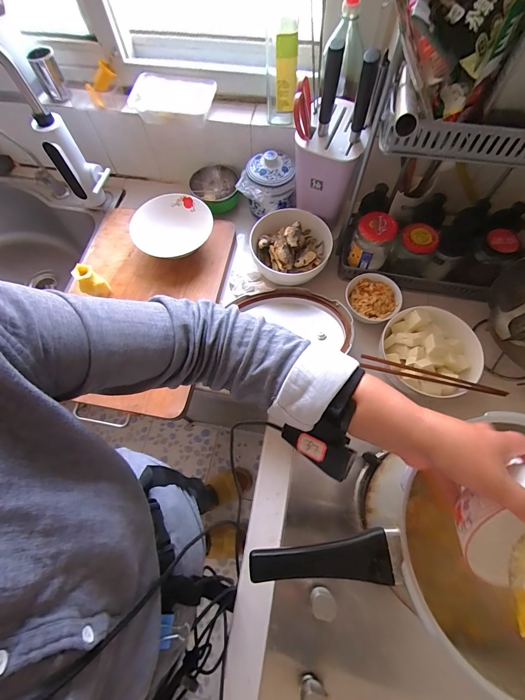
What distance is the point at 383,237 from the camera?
597 millimetres

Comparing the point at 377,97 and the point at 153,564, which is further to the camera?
the point at 377,97

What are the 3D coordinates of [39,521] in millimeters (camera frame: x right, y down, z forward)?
(-134, 103, 187)

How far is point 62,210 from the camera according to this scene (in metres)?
0.816

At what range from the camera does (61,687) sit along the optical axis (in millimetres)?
190

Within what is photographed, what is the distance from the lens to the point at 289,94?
0.635 meters

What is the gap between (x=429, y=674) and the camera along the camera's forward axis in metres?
0.455

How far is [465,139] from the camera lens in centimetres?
40.1

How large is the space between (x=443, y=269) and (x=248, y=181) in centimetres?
46.6

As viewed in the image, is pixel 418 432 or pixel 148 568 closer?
pixel 418 432

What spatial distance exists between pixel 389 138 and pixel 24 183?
2.986ft

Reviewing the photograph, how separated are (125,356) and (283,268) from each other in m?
0.473

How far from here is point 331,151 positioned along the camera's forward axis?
0.521m

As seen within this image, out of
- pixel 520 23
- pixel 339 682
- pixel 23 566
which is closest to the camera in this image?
pixel 23 566

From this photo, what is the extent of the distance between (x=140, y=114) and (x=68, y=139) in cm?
16.3

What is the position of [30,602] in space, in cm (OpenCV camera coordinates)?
(-12.9, 14.1, 17.4)

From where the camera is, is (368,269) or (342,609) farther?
(368,269)

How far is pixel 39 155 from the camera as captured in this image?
27.89 inches

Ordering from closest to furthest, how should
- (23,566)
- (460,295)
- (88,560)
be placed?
(23,566) < (88,560) < (460,295)

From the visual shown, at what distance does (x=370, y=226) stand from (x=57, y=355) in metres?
0.575

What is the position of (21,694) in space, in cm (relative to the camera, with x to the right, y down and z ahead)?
(-13.1, 18.8, 17.0)

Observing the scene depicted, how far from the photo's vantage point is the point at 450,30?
0.366m

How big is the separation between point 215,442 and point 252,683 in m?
0.894
